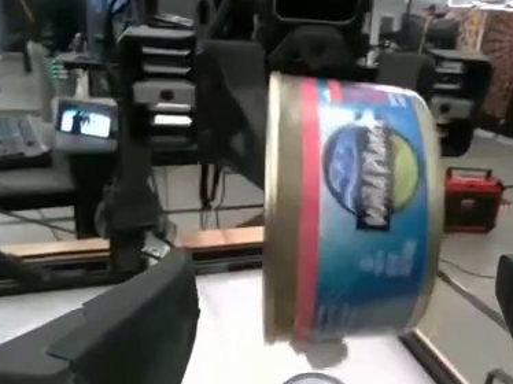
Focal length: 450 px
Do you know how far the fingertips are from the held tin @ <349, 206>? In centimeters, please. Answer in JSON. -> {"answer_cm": 1.6}
